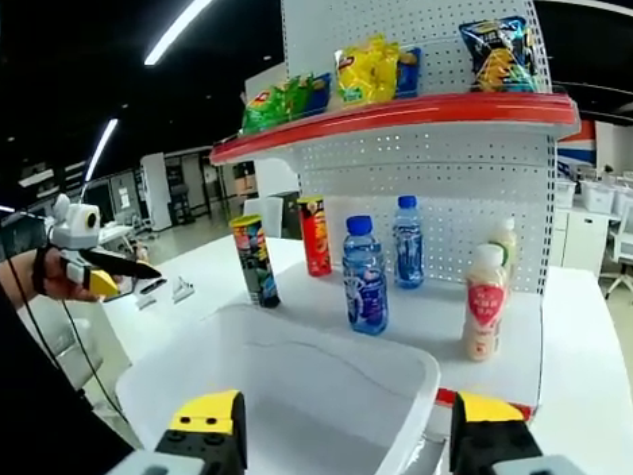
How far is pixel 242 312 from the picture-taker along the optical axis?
1.700ft

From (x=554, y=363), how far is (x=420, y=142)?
61.4 cm

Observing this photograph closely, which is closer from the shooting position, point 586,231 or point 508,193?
point 508,193

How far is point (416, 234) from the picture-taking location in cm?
58.2

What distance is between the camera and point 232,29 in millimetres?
2304

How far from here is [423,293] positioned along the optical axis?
591 millimetres

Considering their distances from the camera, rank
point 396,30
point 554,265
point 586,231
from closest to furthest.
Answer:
point 396,30 → point 586,231 → point 554,265

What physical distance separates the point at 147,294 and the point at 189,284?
297 millimetres

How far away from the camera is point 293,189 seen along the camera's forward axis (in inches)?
137.10

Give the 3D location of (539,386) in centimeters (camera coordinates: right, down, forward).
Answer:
(30.1, 20.3, 26.0)

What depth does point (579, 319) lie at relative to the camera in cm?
52.8

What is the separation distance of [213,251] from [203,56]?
2.546 metres

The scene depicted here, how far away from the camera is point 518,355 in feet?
1.092

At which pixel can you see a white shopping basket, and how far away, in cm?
(409,381), 32.4 cm

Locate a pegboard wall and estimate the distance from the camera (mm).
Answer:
(447, 185), 586 mm

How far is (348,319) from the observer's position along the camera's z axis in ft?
1.773

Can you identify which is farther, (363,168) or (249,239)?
(363,168)

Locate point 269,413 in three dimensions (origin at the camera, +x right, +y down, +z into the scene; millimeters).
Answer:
(-109, 362, 505)

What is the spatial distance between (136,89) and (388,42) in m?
3.945
